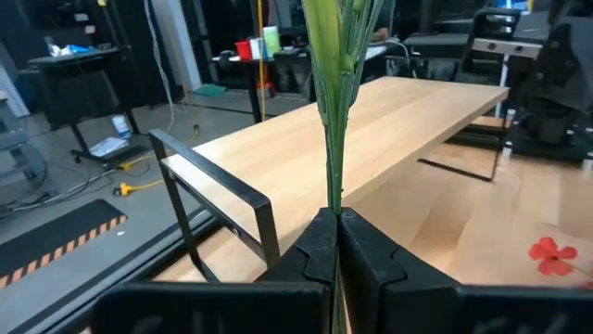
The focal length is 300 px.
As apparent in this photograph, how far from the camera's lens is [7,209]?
225.6 centimetres

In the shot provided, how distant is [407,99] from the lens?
0.406 metres

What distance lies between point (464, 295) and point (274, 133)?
1.073 ft

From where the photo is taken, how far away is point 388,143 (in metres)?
0.293

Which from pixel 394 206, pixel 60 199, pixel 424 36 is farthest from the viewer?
pixel 60 199

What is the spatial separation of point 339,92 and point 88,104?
3.330 meters

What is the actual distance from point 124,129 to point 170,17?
201.0cm

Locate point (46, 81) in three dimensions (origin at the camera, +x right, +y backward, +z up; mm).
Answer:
(-2092, -2458, 736)

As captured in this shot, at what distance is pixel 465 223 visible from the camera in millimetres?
397

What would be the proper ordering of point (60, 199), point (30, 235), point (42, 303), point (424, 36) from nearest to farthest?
point (424, 36) < point (42, 303) < point (30, 235) < point (60, 199)

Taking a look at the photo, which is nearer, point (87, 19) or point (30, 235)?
point (30, 235)

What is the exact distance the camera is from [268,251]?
0.603ft

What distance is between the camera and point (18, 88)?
3.119 metres

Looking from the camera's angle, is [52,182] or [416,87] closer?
[416,87]

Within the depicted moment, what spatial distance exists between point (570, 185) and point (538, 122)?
0.122m

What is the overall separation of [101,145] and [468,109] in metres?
3.323

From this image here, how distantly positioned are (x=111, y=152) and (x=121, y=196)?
0.730 m

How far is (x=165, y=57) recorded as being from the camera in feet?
13.814

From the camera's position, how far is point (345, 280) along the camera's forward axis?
3.44 inches

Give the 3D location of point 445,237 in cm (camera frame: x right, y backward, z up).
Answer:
(18.4, -37.7, -8.6)

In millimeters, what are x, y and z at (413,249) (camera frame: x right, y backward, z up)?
(141, -367, -97)

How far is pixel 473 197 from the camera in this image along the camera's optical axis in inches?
17.45

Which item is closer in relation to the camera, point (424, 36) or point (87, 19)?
point (424, 36)
